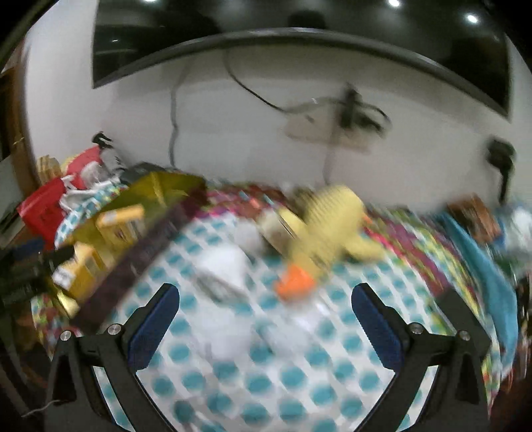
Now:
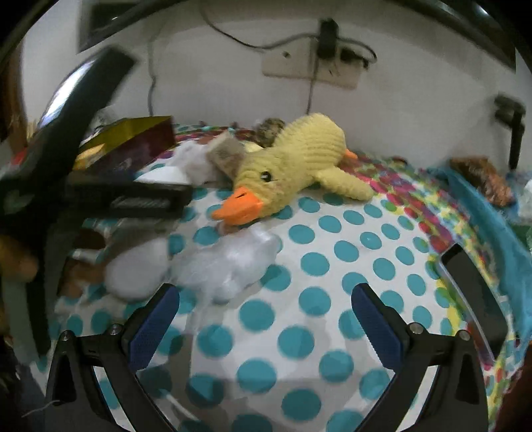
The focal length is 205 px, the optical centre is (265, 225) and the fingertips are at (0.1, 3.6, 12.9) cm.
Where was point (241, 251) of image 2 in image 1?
[310, 321]
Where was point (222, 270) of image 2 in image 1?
[299, 335]
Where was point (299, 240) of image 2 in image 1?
[337, 302]
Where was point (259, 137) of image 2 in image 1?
[290, 203]
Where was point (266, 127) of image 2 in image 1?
[296, 195]
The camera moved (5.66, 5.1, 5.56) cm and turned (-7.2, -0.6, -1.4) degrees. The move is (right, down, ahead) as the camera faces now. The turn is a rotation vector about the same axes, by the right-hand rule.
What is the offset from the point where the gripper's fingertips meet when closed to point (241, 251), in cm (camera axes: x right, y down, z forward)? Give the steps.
Match in image 1: (310, 321)
Lens distortion: small
With the camera's turn undone = (310, 321) rotated by (7.2, 0.6, 1.4) degrees = (308, 292)
Parallax in x = 308 - 241 = 67 px
Pixels from centre = 308 - 265 = 43 px
Depth = (focal length · move right - pixels from centre · move ahead) / parallax = (205 · 5.66 - 43 · 5.56) / 67 = (1160.3 - 239.08) / 67 = 921.22 / 67 = 13.7 cm
Right of the camera = (x - centre x) · depth / focal length = (241 - 265) · 13.7 / 205 = -1.6 cm
Down from the camera = (y - centre y) · depth / focal length = (251 - 225) · 13.7 / 205 = 1.7 cm
Offset = (right, down, depth) - fingertips = (-1.6, 1.7, 13.7) - (0.1, 3.6, 12.9) = (-1.7, -1.9, 0.8) cm
Between the fingers? maybe
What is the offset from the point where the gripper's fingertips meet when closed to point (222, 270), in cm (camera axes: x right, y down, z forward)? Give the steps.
Match in image 1: (299, 335)
Lens distortion: noticeable, but triangulation still works here
With the camera's turn undone = (299, 335) rotated by (7.2, 0.6, 1.4) degrees = (297, 305)
Parallax in x = 297 - 222 = 75 px
Pixels from centre = 297 - 265 = 32 px
Depth = (focal length · move right - pixels from centre · move ahead) / parallax = (205 · 5.66 - 32 · 5.56) / 75 = (1160.3 - 177.92) / 75 = 982.38 / 75 = 13.1 cm
Right of the camera = (x - centre x) · depth / focal length = (222 - 265) · 13.1 / 205 = -2.7 cm
Down from the camera = (y - centre y) · depth / focal length = (270 - 225) · 13.1 / 205 = 2.9 cm
Offset = (right, down, depth) - fingertips = (-2.7, 2.9, 13.1) - (0.1, 3.6, 12.9) = (-2.8, -0.7, 0.2) cm
Between the fingers? maybe
